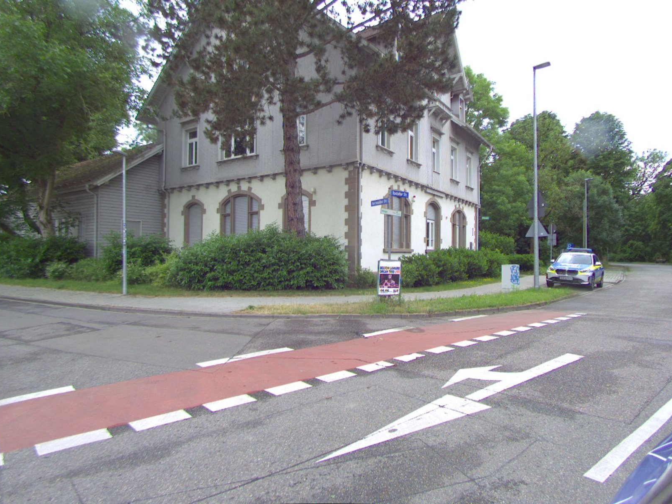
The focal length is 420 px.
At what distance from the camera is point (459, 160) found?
2597cm

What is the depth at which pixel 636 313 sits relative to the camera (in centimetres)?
1032

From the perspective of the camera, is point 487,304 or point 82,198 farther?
point 82,198

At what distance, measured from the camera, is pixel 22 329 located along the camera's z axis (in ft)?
27.0

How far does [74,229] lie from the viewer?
22395 mm

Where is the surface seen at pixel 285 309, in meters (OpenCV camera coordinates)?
(-1.24, 1.35, 10.17)

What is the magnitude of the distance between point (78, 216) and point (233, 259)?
13732 millimetres

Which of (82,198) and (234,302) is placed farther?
(82,198)

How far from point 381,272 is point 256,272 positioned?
15.0 feet

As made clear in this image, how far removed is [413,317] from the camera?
9.78m

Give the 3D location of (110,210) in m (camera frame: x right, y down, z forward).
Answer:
(-11.69, -2.07, 21.33)

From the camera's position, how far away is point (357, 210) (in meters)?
16.3

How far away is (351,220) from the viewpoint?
16372mm

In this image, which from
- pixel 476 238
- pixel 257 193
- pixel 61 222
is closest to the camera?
pixel 257 193

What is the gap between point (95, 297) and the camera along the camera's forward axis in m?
12.9

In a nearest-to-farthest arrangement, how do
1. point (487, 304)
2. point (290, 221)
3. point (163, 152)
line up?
point (487, 304), point (290, 221), point (163, 152)

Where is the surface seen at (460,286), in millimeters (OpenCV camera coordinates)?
(5088, 1344, 17164)

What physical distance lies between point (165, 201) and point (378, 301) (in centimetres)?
1715

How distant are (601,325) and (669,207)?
3312 inches

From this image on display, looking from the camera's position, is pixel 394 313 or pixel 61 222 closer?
pixel 394 313

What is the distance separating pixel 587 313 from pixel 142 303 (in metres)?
11.5

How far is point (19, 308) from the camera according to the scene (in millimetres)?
11233

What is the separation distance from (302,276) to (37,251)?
1387 cm
